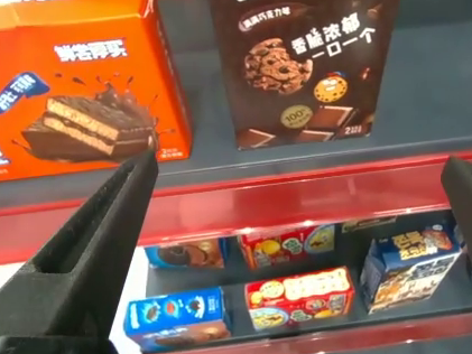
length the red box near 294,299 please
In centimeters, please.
14.0 cm, roughly.
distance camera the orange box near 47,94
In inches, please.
Looks like 7.2 in.
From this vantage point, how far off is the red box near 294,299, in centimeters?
48.6 cm from the camera.
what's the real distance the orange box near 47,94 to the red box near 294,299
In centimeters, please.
That's roughly 38.7 cm.
